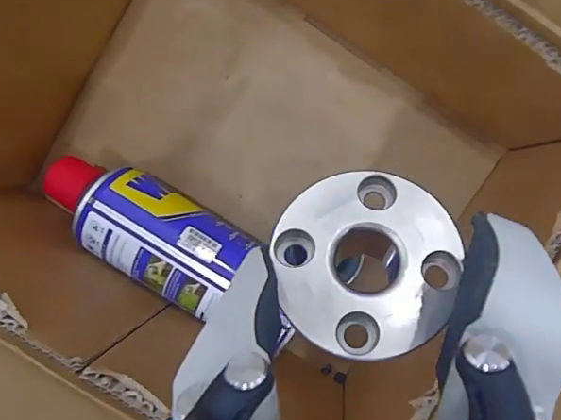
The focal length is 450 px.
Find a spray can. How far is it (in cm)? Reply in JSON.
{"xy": [155, 238], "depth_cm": 28.4}
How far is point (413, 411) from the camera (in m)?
0.214
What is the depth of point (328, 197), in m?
0.127
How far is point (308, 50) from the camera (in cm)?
32.2
